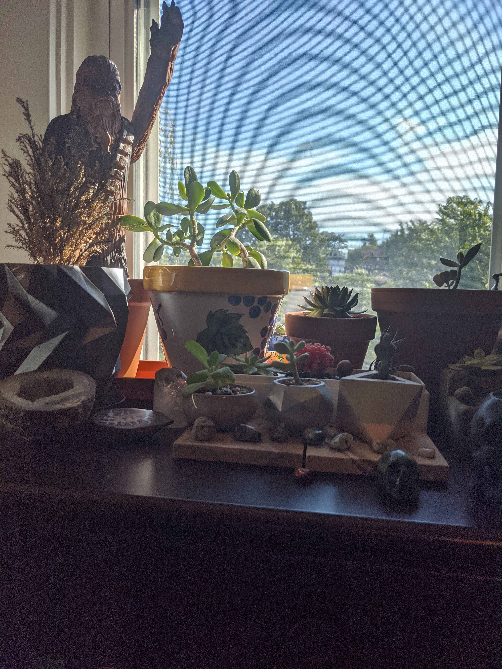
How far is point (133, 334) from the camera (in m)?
0.72
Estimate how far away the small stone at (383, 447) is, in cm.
35.1
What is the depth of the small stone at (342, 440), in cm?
35.5
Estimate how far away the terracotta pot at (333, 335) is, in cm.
63.1
